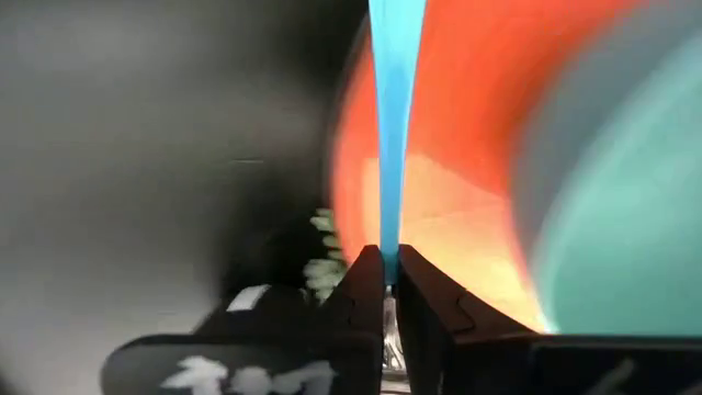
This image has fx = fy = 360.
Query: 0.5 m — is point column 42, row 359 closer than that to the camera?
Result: yes
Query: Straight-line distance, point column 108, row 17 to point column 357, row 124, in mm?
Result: 104 mm or so.
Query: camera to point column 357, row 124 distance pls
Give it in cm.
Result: Looks like 16.0 cm.
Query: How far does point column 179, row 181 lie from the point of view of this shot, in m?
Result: Roughly 0.171 m.
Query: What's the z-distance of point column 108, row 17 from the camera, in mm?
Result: It's roughly 130 mm from the lens.
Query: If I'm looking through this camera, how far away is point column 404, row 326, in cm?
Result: Roughly 8.4 cm.
